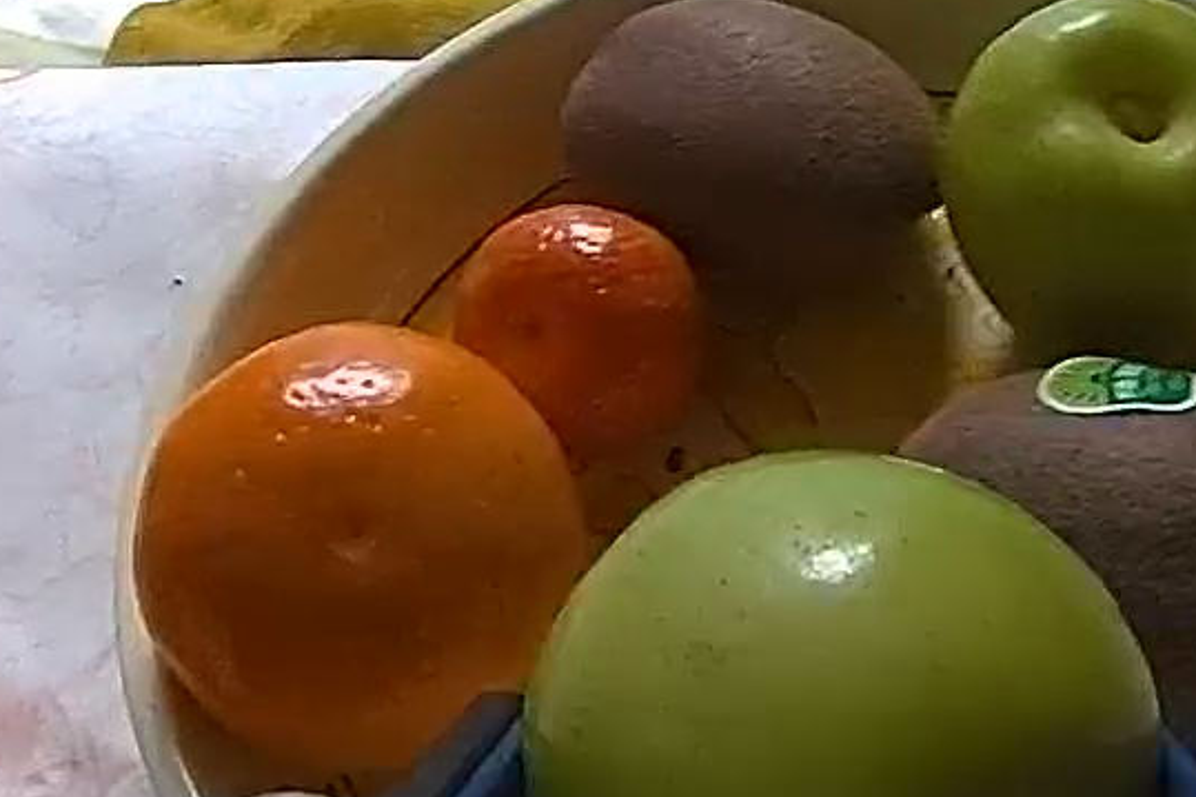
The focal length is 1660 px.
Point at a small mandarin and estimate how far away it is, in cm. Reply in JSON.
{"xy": [578, 329], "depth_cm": 23.8}
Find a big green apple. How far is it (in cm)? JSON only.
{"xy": [833, 751], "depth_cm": 11.0}
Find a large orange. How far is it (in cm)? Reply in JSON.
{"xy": [360, 540], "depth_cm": 20.2}
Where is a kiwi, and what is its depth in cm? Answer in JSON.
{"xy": [748, 140], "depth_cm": 25.2}
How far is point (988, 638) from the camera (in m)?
0.114
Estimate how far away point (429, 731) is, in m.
0.210
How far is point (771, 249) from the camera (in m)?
0.253
